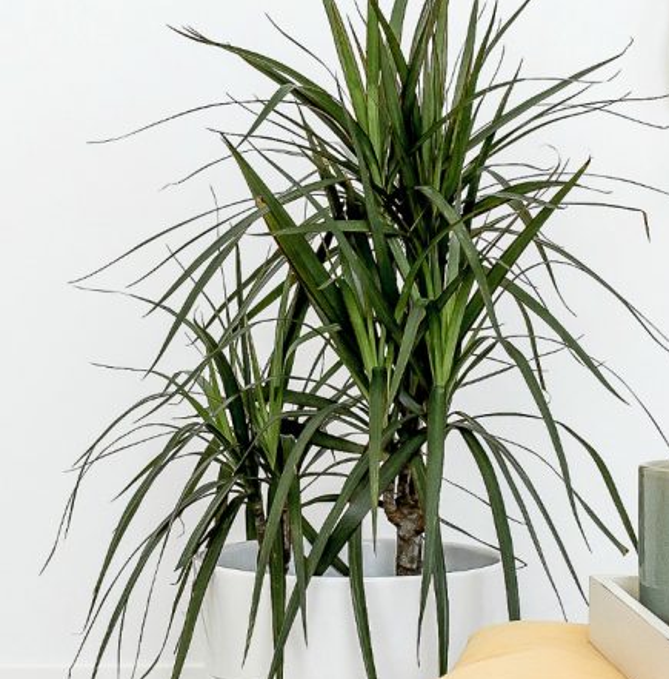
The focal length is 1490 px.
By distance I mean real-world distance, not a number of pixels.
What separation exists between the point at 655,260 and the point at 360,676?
66 cm

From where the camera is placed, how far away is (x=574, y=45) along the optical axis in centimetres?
172

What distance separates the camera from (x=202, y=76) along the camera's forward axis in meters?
1.74

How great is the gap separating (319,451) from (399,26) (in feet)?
1.35

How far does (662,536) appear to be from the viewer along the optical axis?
106cm

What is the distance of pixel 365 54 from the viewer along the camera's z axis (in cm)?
135

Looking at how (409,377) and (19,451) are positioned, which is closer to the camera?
(409,377)

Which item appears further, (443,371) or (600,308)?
(600,308)

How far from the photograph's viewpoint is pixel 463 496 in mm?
1711

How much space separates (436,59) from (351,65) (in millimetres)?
76

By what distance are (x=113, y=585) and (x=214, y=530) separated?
0.78 ft

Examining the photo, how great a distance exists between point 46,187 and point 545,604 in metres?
0.75

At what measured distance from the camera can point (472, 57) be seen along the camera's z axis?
1423 mm

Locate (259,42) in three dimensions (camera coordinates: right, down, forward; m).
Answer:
(-0.09, -0.34, 1.73)

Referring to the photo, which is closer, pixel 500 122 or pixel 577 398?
pixel 500 122

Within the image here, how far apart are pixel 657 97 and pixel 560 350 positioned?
0.30 m

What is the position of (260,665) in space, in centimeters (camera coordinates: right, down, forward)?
(-7, 29, 133)

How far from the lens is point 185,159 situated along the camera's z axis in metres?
1.74

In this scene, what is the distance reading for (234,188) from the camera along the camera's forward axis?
173 cm

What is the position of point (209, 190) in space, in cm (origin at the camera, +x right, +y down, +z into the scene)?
(-14, -17, 174)

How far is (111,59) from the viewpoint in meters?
1.74
